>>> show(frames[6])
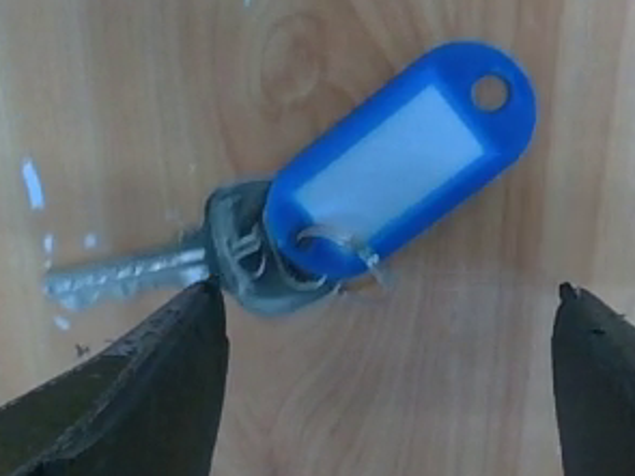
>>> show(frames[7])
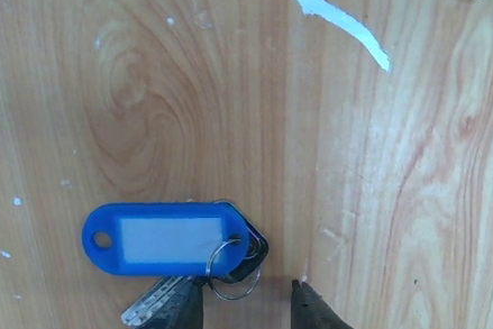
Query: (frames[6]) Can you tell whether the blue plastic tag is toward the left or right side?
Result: right
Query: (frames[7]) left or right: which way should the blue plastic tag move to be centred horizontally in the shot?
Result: right
